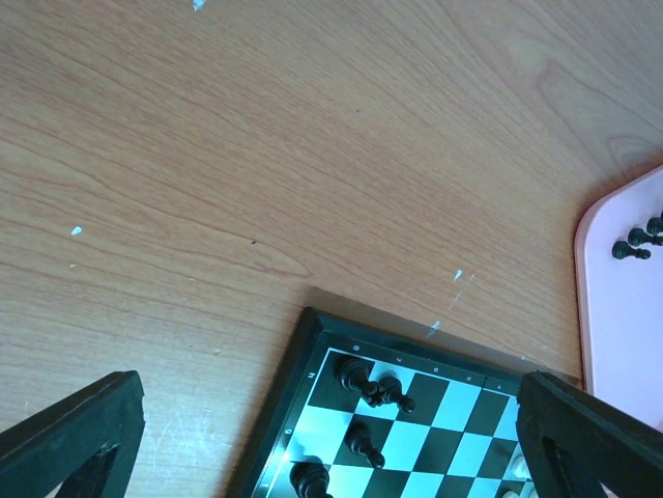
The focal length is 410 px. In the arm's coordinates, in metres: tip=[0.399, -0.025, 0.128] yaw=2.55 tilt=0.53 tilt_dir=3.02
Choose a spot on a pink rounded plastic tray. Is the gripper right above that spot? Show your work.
Pink rounded plastic tray: pixel (620, 293)
Where the gripper would land: (221, 280)
Gap right in the image ~ 0.339 m
Gap up in the image ~ -0.053 m
Image right, in the arm's axes = (cos(yaw), sin(yaw)) = (cos(2.55), sin(2.55)) = (-0.830, 0.558)
Image up, in the arm's axes = (-sin(yaw), cos(yaw)) = (-0.558, -0.830)
Move = gap right * image right + gap up * image up = 0.339 * (-0.830, 0.558) + (-0.053) * (-0.558, -0.830) = (-0.252, 0.233) m
Target = tip + move = (0.399, -0.025) + (-0.252, 0.233) = (0.147, 0.208) m
Length of the move = sqrt((-0.252)**2 + 0.233**2) = 0.343 m
Lined up (within 0.02 m)? 0.343 >= 0.02, so no
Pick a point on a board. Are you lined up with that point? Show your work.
Board: pixel (454, 448)
Where the gripper would land: (221, 280)
Gap right in the image ~ 0.144 m
Gap up in the image ~ -0.132 m
Image right, in the arm's axes = (cos(yaw), sin(yaw)) = (cos(2.55), sin(2.55)) = (-0.830, 0.558)
Image up, in the arm's axes = (-sin(yaw), cos(yaw)) = (-0.558, -0.830)
Move = gap right * image right + gap up * image up = 0.144 * (-0.830, 0.558) + (-0.132) * (-0.558, -0.830) = (-0.046, 0.190) m
Target = tip + move = (0.399, -0.025) + (-0.046, 0.190) = (0.353, 0.165) m
Length of the move = sqrt((-0.046)**2 + 0.190**2) = 0.195 m
Lined up (within 0.02 m)? 0.195 >= 0.02, so no
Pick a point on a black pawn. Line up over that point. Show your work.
Black pawn: pixel (395, 391)
Where the gripper would land: (221, 280)
Gap right in the image ~ 0.086 m
Gap up in the image ~ -0.069 m
Image right, in the arm's axes = (cos(yaw), sin(yaw)) = (cos(2.55), sin(2.55)) = (-0.830, 0.558)
Image up, in the arm's axes = (-sin(yaw), cos(yaw)) = (-0.558, -0.830)
Move = gap right * image right + gap up * image up = 0.086 * (-0.830, 0.558) + (-0.069) * (-0.558, -0.830) = (-0.033, 0.105) m
Target = tip + move = (0.399, -0.025) + (-0.033, 0.105) = (0.366, 0.080) m
Length of the move = sqrt((-0.033)**2 + 0.105**2) = 0.110 m
Lined up before the move (within 0.02 m)? 0.110 >= 0.02, so no
